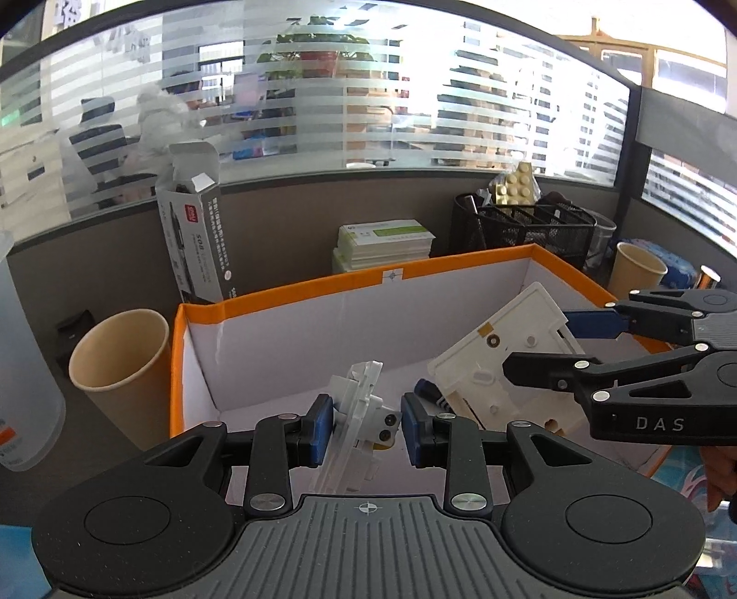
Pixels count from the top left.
Query: Along the optical axis, what's the offset from the white socket plate at x=357, y=410 to the tall grey carton at x=198, y=239, in inches? No need to be exact. Reply in plain English.
Result: Around 5 inches, I think.
Query: depth of the orange-rimmed white box at x=368, y=278
(Unit: inches) No need to be exact. Reply in plain English.
Result: That's 9 inches.
Query: What's the z-distance of the surface at x=479, y=383 from the camera, in inches? No need to be exact. Reply in plain English.
Result: The depth is 7 inches.
Query: How much distance separates the camera from the paper cup at x=122, y=359, in inches? No need to be exact. Reply in plain English.
Result: It's about 8 inches away.
Query: Please tell me the depth of the junction box at x=502, y=359 as seen from the camera. (Unit: inches) No need to be exact. Reply in plain English.
Result: 7 inches.
Query: In terms of distance from the camera, by what margin does the surface at x=614, y=161 exceed the surface at x=241, y=451, in inches? No need to be exact. Reply in plain English.
Result: My estimate is 14 inches.
Query: what is the distance from camera to the surface at x=619, y=184 minus the distance to the surface at x=260, y=304
(Unit: inches) No need to be exact. Reply in plain English.
Result: That's about 11 inches.
